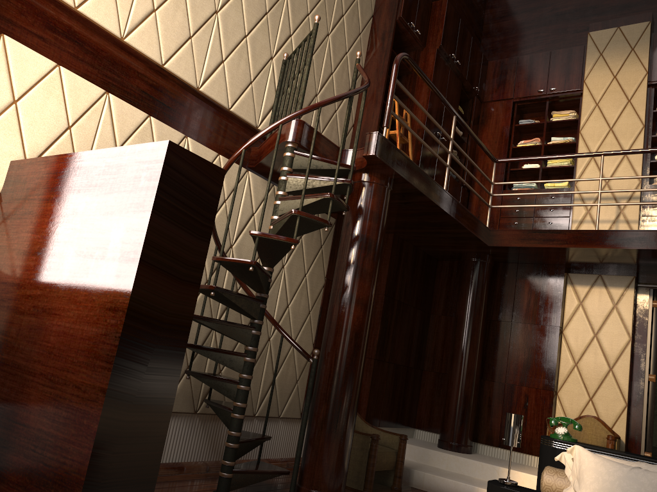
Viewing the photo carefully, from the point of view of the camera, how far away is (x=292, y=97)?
4.03m

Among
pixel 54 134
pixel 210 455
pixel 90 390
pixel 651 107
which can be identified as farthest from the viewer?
pixel 651 107

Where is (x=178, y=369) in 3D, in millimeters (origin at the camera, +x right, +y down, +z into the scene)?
(-577, 476, 2182)

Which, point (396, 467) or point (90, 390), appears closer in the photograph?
point (90, 390)

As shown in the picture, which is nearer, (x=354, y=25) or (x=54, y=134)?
(x=54, y=134)

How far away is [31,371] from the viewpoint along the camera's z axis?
7.29ft

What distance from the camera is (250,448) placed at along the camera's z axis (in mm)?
3524

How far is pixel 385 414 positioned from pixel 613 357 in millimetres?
2156

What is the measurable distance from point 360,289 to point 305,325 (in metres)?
1.14

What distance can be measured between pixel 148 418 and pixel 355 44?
13.9 feet

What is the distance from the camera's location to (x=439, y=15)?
5880mm

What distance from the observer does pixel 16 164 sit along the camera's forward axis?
279 cm

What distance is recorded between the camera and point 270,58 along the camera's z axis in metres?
4.39

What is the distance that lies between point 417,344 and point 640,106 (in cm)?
327

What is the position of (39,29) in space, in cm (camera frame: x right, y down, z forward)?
(-154, -116, 304)

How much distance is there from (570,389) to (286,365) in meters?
2.73

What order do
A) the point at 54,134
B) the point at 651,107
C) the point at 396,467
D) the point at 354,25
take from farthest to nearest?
1. the point at 651,107
2. the point at 354,25
3. the point at 396,467
4. the point at 54,134

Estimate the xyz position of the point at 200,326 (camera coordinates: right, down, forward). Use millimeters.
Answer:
(-831, 523, 3694)

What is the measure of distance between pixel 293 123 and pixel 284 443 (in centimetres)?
260

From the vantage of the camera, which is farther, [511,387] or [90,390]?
[511,387]

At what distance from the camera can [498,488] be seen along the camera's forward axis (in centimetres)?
313

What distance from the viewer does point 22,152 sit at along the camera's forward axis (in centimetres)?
288

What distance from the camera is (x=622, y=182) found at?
18.3 feet
